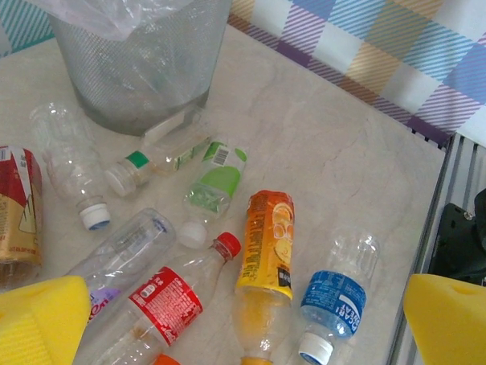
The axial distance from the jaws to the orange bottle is 19.6 cm.
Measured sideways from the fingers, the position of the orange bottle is 2.2 cm right.
